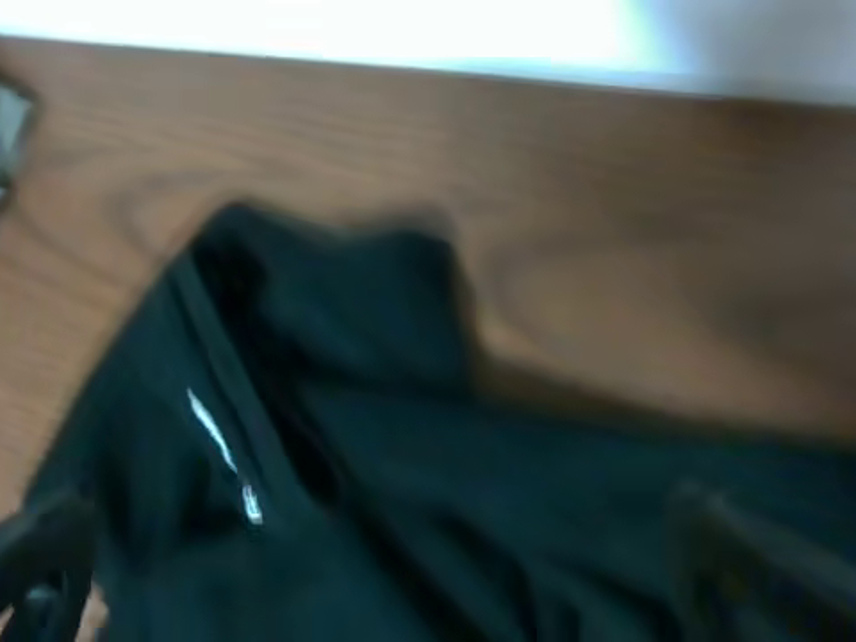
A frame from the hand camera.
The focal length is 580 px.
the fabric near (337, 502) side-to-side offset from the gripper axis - 17 mm left.
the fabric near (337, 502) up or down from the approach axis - Down.
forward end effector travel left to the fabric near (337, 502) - 127 mm.
